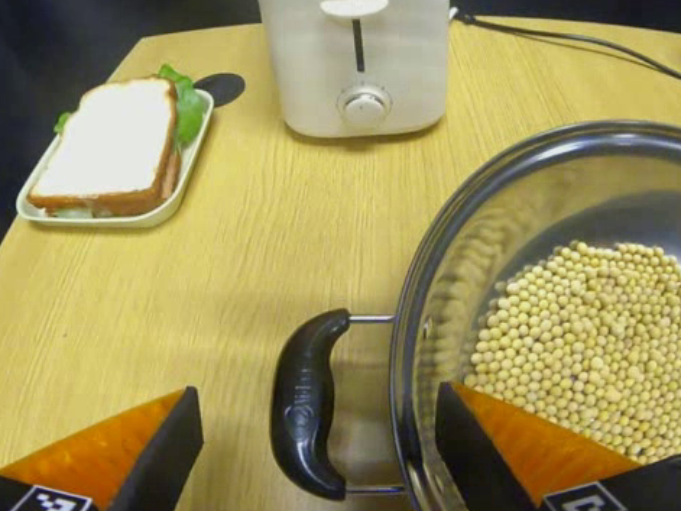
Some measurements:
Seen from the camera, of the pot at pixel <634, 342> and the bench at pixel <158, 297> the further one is the bench.
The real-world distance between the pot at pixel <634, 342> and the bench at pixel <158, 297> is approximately 26 centimeters.
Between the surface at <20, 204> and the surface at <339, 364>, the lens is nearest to the surface at <339, 364>.
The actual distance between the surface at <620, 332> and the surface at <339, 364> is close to 15 centimeters.
